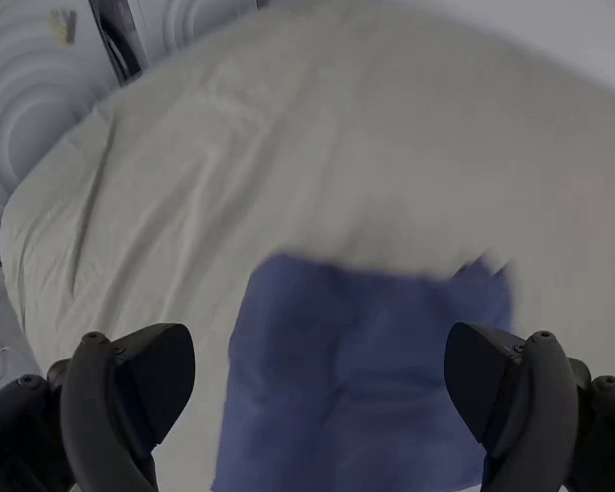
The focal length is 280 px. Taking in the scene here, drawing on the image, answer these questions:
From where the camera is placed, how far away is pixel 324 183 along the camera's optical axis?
0.293 meters

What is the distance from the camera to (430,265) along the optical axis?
0.793 feet

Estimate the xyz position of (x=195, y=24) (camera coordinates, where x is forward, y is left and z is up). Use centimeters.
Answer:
(64.8, 37.4, 68.2)

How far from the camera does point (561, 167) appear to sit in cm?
27.8

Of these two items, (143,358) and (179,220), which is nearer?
(143,358)

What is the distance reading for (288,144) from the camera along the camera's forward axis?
1.067 ft

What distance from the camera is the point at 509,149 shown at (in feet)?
0.980

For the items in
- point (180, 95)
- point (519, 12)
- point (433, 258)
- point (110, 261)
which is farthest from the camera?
point (519, 12)

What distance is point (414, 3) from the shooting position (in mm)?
656

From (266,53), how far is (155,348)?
56.6cm

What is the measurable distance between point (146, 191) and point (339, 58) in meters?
0.401

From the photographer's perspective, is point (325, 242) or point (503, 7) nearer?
point (325, 242)

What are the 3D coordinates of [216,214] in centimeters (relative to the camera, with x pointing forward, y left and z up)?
(28.5, 9.6, 3.1)

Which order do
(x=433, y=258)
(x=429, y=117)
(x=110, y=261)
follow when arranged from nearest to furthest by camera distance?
(x=433, y=258) < (x=110, y=261) < (x=429, y=117)

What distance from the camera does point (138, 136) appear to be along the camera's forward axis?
0.367m

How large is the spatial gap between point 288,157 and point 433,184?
0.554 feet

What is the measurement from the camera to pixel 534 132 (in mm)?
313

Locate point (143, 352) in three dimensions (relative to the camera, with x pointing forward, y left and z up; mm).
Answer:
(72, 48, -33)

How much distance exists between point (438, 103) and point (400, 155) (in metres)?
0.146

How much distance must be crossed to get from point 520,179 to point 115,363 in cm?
39.6

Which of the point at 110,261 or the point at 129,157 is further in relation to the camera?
the point at 129,157

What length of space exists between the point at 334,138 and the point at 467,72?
0.344 meters

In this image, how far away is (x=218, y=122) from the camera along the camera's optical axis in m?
0.361
